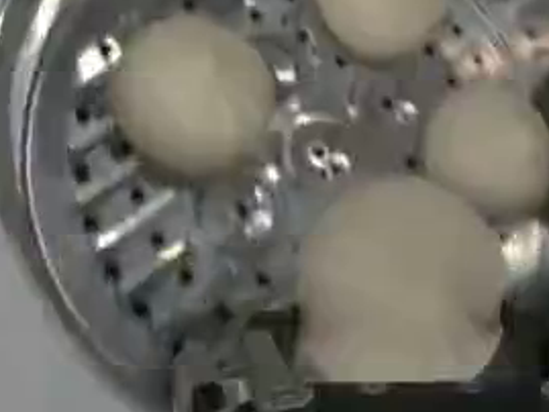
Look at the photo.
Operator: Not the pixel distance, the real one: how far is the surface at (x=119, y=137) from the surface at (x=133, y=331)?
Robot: ~0.091 m
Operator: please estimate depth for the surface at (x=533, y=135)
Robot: ~0.325 m
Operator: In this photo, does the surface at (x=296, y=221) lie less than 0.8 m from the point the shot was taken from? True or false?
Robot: true
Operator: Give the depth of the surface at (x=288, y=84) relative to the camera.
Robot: ~0.354 m
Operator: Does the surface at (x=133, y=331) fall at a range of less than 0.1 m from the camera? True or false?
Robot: false
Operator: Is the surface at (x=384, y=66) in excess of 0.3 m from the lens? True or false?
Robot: true
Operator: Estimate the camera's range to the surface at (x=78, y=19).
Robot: ~0.330 m
